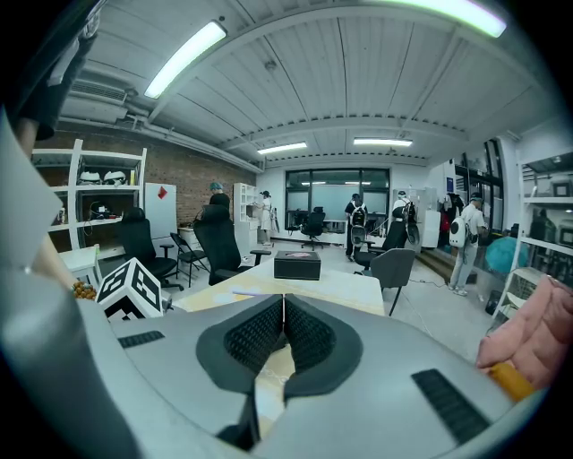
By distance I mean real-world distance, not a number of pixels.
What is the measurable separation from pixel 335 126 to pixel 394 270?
2.592 m

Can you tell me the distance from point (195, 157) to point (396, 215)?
4306 mm

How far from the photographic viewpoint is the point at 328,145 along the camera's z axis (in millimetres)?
3402

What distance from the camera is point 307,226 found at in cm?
392.3

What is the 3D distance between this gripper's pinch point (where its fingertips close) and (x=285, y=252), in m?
0.573

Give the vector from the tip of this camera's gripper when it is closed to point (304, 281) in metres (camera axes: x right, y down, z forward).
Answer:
(0.091, 0.181, 0.468)

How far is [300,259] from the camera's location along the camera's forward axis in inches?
22.67

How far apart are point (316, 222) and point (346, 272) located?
1759 mm

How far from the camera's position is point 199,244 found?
2571 millimetres

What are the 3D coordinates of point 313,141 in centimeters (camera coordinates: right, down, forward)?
(74.8, -231.9, 322.4)

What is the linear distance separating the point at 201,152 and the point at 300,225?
12.473ft

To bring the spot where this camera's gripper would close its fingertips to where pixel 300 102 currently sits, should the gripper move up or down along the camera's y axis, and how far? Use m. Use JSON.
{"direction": "up", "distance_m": 2.195}

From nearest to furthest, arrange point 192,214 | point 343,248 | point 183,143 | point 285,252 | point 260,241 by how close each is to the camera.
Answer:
point 285,252, point 183,143, point 192,214, point 343,248, point 260,241

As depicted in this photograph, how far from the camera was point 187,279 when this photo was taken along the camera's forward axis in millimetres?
1908

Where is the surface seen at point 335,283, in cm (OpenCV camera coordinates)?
(21.5, 24.2, 54.6)

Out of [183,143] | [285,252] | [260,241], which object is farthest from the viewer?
[260,241]

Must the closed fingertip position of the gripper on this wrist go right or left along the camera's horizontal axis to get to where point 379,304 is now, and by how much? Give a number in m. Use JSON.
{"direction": "right", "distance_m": 0.334}

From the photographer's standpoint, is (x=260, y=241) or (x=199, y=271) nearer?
(x=199, y=271)

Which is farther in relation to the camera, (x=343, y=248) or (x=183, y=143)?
(x=343, y=248)

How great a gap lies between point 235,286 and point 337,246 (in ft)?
13.903

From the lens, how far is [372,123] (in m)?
1.882

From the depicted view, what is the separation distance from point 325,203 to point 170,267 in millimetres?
4434

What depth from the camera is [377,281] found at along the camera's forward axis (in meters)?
0.533

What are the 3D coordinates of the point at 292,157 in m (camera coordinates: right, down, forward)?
(0.229, -2.463, 4.406)

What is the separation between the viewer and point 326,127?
222.8 centimetres

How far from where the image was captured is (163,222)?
70.42 inches
